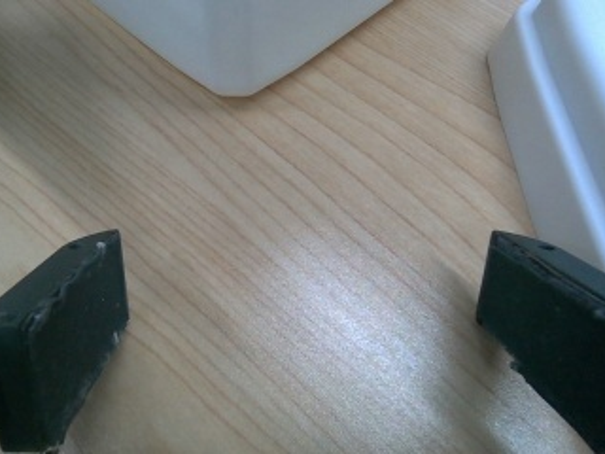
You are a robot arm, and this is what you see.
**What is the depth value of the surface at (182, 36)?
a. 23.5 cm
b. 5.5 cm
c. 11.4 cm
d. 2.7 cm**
c

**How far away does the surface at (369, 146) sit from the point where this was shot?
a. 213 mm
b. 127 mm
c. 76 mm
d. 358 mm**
b

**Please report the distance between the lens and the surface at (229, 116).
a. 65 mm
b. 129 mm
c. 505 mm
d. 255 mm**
b

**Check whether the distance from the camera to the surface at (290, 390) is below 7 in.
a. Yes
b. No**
a

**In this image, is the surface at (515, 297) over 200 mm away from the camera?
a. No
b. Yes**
a

